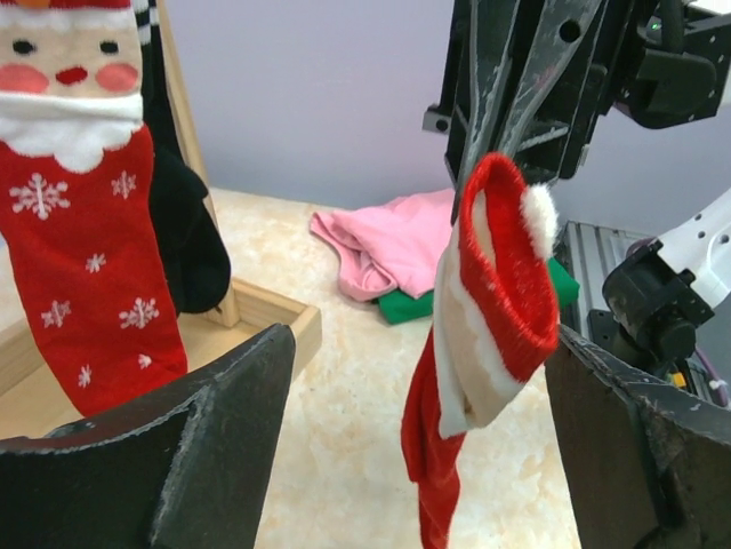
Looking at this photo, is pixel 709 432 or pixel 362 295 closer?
pixel 709 432

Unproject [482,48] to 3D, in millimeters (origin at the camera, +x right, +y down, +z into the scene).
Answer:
(43, -82, 176)

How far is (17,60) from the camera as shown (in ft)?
0.754

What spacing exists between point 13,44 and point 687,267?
473 mm

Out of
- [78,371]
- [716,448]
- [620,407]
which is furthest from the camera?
[78,371]

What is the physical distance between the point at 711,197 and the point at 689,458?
79.0cm

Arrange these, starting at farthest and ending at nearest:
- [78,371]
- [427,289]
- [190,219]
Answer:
[427,289], [190,219], [78,371]

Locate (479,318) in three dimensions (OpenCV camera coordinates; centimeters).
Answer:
(3.3, 1.3, 14.1)

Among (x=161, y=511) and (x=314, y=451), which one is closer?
(x=161, y=511)

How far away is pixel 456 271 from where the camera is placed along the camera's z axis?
14.5cm

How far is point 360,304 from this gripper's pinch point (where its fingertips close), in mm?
454

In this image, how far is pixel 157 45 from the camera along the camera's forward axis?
34.7 centimetres

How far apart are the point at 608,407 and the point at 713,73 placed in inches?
10.47

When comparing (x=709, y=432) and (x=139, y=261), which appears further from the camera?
(x=139, y=261)

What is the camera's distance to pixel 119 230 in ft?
0.960

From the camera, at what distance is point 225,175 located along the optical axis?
0.873 m

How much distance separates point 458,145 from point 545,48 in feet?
0.206

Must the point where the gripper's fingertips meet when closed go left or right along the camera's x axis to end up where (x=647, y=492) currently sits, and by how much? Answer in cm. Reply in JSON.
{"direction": "right", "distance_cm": 3.1}

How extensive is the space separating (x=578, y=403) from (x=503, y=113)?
0.351 ft

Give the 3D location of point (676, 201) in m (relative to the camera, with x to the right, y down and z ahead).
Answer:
(0.471, -0.110, 0.699)

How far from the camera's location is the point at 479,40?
0.177 m

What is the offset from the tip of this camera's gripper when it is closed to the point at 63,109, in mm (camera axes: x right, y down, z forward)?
(-156, -97, 96)

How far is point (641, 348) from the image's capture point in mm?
440

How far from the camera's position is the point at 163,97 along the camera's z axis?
36.0cm

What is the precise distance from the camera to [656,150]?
66.4 cm

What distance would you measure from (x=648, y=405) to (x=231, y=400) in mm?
80

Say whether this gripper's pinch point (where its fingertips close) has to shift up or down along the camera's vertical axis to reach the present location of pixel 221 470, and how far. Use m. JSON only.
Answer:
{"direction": "down", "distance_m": 0.019}
